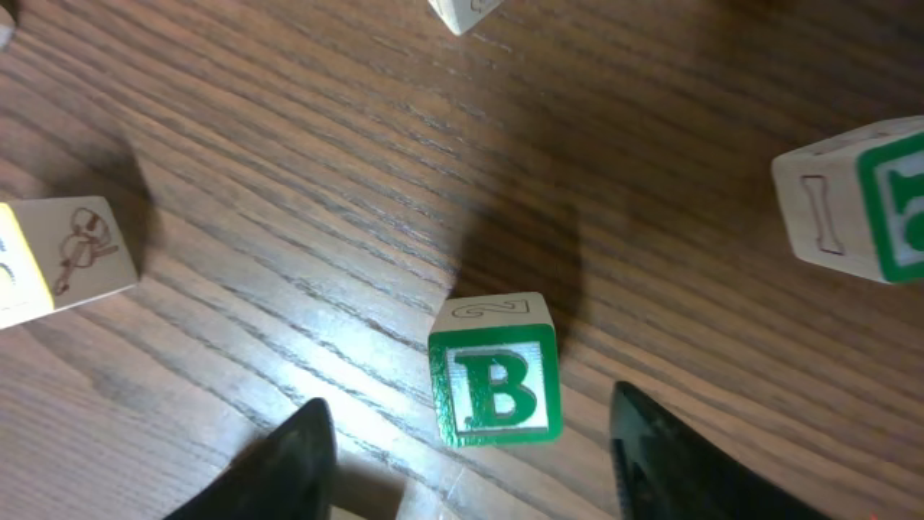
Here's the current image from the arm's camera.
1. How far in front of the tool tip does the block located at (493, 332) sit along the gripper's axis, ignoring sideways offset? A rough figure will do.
Still 2 cm.
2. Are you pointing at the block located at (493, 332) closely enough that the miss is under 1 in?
Yes
